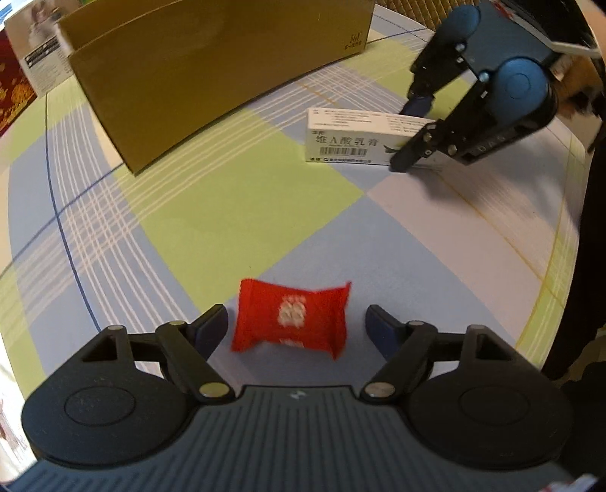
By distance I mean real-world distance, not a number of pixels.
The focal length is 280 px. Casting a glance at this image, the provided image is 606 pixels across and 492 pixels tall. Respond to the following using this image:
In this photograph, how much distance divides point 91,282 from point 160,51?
6.84 inches

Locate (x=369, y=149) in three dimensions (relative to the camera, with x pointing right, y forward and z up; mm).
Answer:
(56, 210, 72)

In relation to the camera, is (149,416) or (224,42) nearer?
(149,416)

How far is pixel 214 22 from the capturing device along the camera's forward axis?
0.505 ft

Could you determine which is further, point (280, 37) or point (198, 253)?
point (280, 37)

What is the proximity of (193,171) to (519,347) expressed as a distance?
29.9 centimetres

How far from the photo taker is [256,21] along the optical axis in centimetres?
17.8

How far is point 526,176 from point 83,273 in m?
0.438

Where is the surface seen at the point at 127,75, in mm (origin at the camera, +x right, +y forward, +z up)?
(-114, 139, 111)

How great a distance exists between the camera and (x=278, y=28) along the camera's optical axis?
200 mm

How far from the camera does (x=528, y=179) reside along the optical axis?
0.232m

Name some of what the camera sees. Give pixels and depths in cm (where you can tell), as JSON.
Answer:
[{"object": "red candy packet", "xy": [290, 320]}, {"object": "checked tablecloth", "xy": [235, 223], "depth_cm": 19.7}]

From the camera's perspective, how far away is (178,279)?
0.578 feet

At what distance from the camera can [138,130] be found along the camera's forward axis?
0.182m

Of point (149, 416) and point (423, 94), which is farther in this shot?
point (423, 94)

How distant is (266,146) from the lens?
0.230 m

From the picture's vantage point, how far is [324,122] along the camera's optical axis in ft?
0.641

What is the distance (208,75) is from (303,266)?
16.9cm
